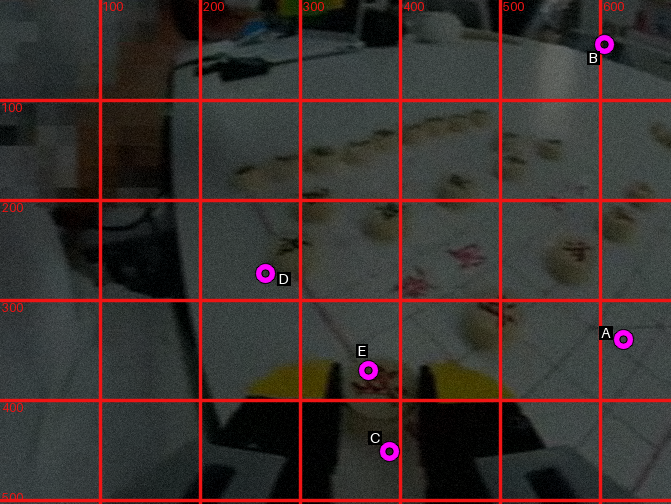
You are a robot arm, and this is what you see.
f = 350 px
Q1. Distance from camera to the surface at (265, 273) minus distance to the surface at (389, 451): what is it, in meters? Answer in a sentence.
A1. The gap is 0.08m.

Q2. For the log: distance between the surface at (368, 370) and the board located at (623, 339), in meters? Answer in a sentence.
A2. My estimate is 0.12m.

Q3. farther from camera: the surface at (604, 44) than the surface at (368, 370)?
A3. yes

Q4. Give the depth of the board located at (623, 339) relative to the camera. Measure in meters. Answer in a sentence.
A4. Its depth is about 0.12m.

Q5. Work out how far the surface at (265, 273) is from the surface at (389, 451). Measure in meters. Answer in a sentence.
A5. My estimate is 0.11m.

